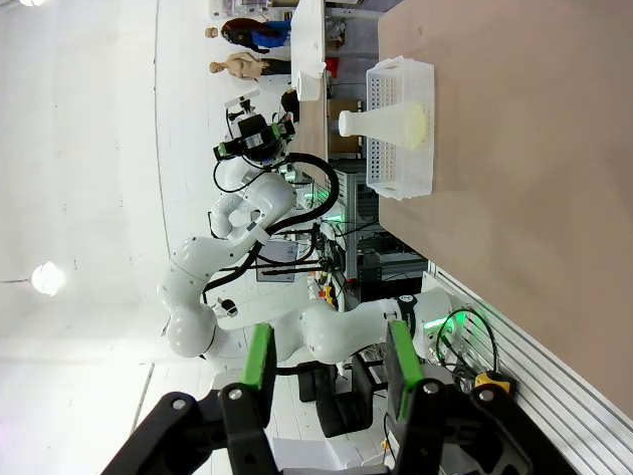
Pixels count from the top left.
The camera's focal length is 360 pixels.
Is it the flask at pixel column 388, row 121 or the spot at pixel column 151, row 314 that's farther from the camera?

spot at pixel column 151, row 314

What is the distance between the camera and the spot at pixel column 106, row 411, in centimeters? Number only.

246.6

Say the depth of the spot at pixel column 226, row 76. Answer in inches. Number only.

163.3

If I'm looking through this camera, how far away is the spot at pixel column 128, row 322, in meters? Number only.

3.902

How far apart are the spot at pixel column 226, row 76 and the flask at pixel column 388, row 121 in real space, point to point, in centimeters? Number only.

409.8

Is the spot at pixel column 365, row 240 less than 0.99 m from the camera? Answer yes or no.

No

